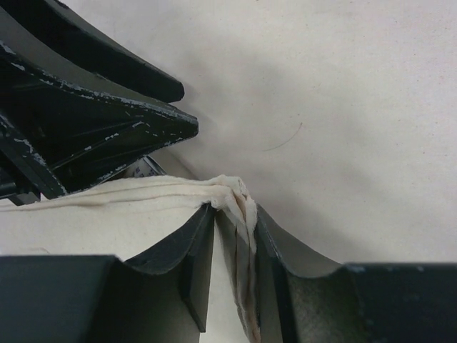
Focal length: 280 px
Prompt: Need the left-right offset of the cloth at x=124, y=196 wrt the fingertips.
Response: Left: 66 mm

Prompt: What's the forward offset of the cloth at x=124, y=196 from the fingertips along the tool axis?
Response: 18 mm

